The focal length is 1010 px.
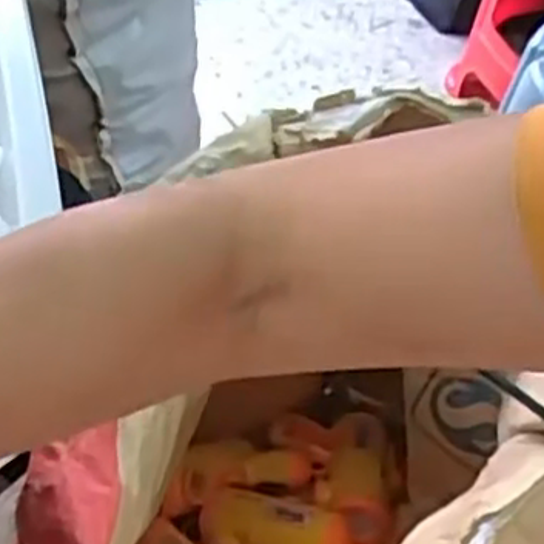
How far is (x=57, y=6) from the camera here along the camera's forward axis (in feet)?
3.60

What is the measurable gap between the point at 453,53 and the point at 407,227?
1.78 meters

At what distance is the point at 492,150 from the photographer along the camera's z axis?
0.27 m

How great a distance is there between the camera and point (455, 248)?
0.28 metres

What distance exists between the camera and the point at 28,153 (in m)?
0.42

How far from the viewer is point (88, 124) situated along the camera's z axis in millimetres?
1284

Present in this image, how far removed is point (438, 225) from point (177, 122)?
4.020 feet

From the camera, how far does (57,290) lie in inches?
10.83

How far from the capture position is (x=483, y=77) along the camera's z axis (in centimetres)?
190.9

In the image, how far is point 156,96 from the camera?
4.510 feet

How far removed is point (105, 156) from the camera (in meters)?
1.35

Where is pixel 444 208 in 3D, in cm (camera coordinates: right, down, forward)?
(4.6, -1.7, 27.3)

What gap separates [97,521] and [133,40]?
86.7 centimetres

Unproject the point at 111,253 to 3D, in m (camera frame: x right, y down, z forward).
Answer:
(-0.045, -0.005, 0.280)

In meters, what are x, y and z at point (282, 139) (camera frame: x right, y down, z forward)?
(0.007, -0.095, 0.720)
